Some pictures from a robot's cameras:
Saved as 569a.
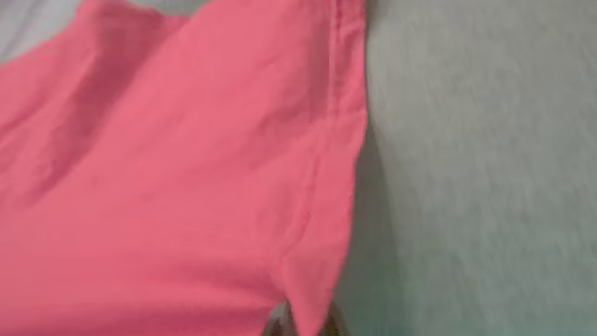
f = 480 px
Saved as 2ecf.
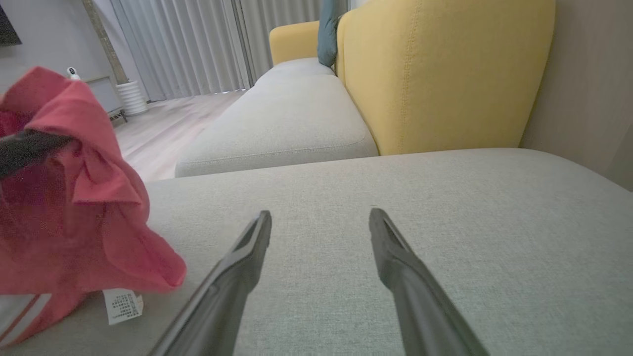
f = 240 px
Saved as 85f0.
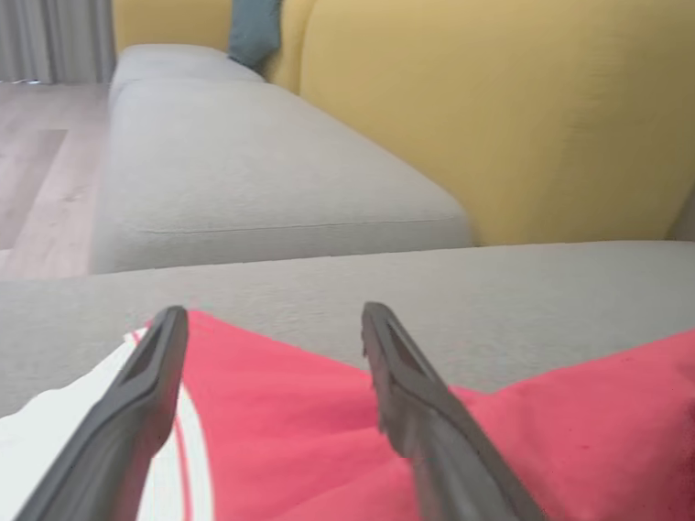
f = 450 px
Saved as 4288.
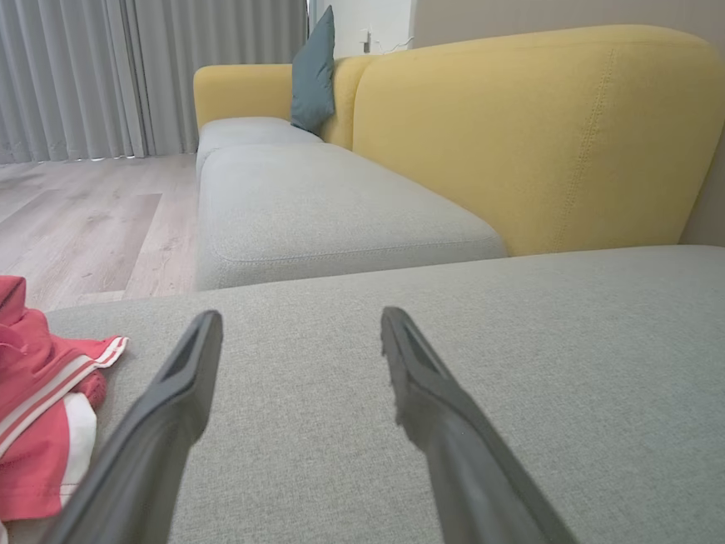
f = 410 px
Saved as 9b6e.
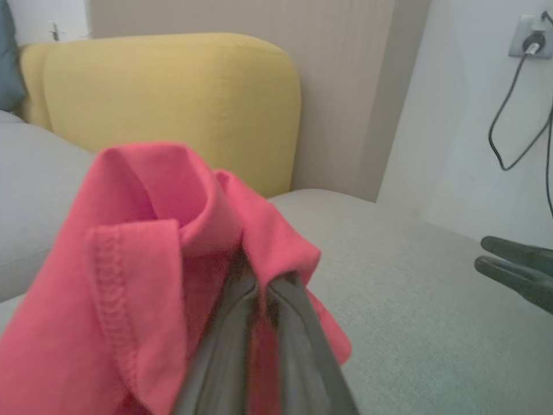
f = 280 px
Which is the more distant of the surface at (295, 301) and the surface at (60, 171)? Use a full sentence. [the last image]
Between the surface at (295, 301) and the surface at (60, 171), the one lying at greater depth is the surface at (60, 171).

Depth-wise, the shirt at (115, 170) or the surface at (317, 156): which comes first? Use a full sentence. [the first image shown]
Depth-wise, of the shirt at (115, 170) and the surface at (317, 156), the nearer is the surface at (317, 156).

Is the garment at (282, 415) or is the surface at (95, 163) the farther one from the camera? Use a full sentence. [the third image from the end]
Given the garment at (282, 415) and the surface at (95, 163), the farther one from the lens is the surface at (95, 163).

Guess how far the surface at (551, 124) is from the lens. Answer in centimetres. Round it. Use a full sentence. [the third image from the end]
Judging by eye, the surface at (551, 124) is 66 cm from the camera.

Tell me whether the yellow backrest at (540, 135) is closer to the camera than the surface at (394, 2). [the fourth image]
Yes

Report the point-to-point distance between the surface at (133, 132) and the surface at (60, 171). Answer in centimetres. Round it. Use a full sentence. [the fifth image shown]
The real-world distance between the surface at (133, 132) and the surface at (60, 171) is approximately 20 cm.

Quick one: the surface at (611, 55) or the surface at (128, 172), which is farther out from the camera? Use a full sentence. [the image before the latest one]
From the camera's viewpoint, the farther of the surface at (128, 172) and the surface at (611, 55) is the surface at (128, 172).

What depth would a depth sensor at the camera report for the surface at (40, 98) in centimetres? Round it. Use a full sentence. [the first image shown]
The image puts the surface at (40, 98) at a depth of 31 cm.

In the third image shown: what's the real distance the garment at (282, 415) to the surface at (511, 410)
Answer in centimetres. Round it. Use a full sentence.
The garment at (282, 415) and the surface at (511, 410) sit about 11 cm from each other.

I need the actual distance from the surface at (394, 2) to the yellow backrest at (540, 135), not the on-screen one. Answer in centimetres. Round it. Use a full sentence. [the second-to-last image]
The surface at (394, 2) and the yellow backrest at (540, 135) are 157 cm apart.

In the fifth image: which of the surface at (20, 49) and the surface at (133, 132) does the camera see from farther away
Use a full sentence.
Seen from the camera, of the surface at (20, 49) and the surface at (133, 132) the further one is the surface at (20, 49).

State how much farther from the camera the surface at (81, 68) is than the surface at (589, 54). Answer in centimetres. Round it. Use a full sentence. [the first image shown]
The additional distance from the camera to the surface at (81, 68), beyond the surface at (589, 54), is 12 cm.

